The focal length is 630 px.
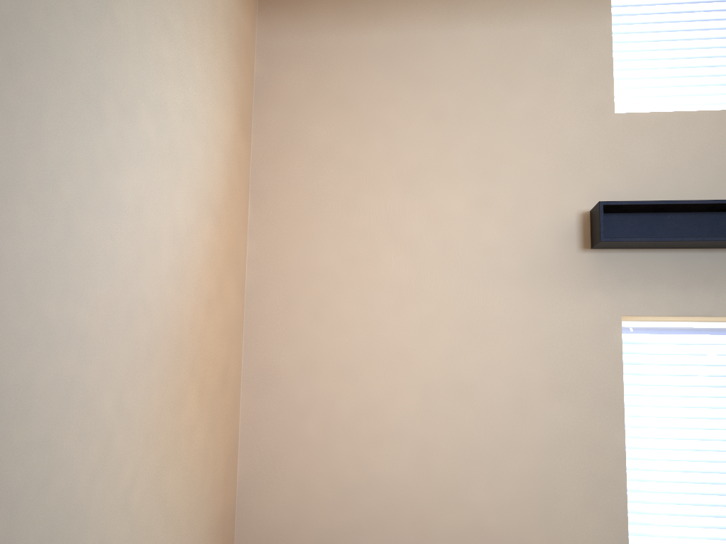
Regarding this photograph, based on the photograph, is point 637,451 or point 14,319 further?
point 637,451

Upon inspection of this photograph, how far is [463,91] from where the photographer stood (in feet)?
11.9

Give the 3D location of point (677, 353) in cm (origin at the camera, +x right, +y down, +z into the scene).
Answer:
(182, 38, 364)

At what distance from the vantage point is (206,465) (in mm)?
3057

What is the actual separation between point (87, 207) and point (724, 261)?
3112mm

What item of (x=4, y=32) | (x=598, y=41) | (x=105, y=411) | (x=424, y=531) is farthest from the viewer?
(x=598, y=41)

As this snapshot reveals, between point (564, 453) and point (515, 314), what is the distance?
30.5 inches

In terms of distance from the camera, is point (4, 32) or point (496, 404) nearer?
point (4, 32)

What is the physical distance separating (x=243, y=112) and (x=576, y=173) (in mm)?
1912

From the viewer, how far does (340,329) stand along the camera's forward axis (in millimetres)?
3552

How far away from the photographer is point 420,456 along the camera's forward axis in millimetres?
3413

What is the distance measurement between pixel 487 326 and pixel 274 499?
59.5 inches

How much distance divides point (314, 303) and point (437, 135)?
120 centimetres

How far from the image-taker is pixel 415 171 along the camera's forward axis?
362cm

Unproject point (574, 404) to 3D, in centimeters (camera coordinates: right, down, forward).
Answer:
(113, 62, 335)

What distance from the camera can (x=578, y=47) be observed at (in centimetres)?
359

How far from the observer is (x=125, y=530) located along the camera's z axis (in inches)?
89.2

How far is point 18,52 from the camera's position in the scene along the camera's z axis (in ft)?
5.53

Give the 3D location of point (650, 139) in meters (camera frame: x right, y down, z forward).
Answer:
(1.59, -0.83, 3.48)

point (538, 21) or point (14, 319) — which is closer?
point (14, 319)

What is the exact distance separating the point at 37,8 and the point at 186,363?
5.03ft

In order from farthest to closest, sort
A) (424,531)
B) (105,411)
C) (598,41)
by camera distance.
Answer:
(598,41) > (424,531) > (105,411)

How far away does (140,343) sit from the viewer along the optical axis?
2.37 metres
